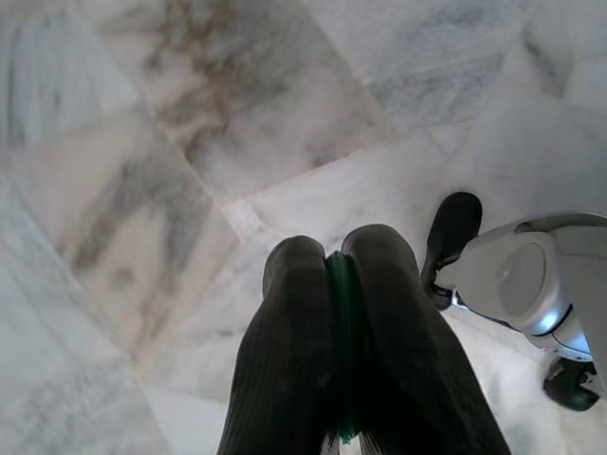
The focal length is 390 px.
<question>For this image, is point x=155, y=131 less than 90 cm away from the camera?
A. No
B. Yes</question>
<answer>B</answer>
